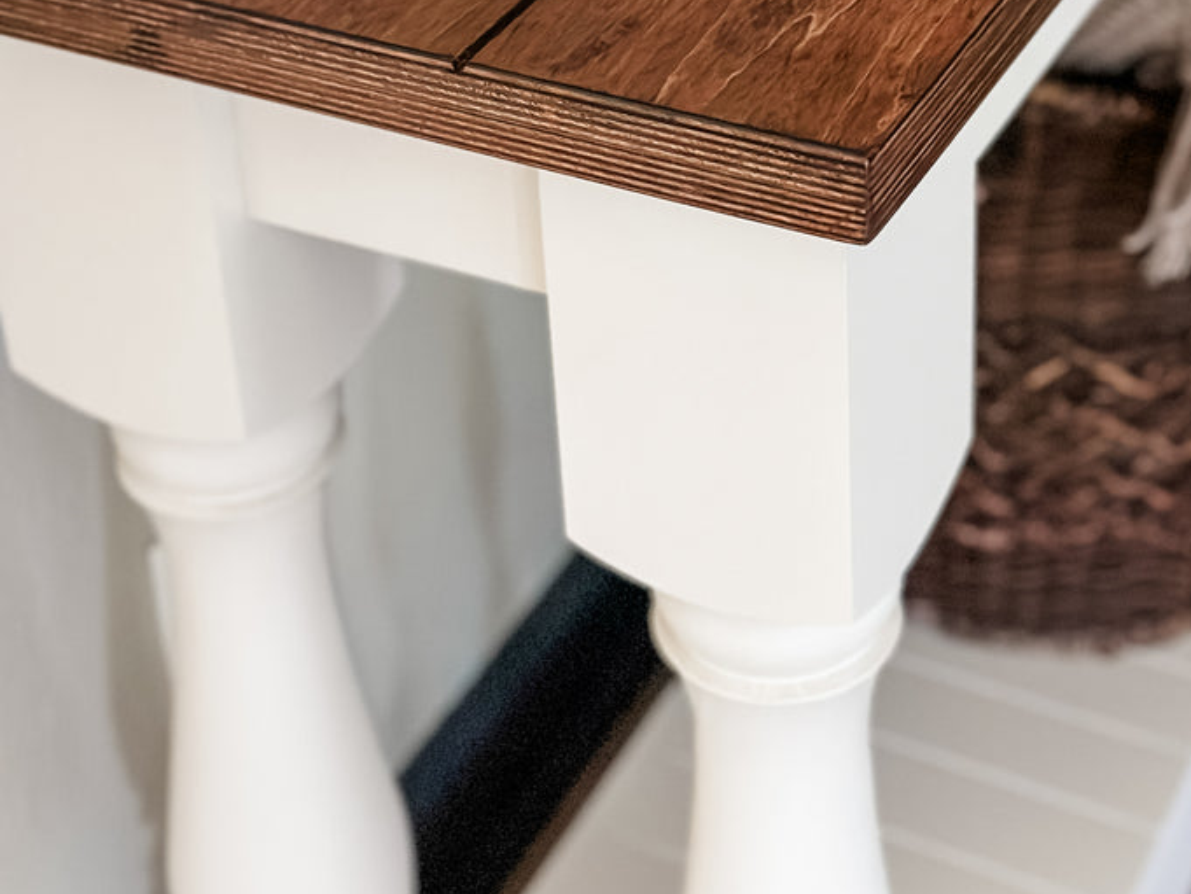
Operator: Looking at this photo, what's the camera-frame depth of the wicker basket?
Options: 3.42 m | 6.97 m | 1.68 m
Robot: 1.68 m
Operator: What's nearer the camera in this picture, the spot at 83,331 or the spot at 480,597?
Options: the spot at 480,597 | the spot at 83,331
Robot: the spot at 83,331
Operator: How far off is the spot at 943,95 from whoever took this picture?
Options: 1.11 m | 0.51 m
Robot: 1.11 m
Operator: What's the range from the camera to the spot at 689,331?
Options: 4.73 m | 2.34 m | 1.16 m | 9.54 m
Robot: 1.16 m
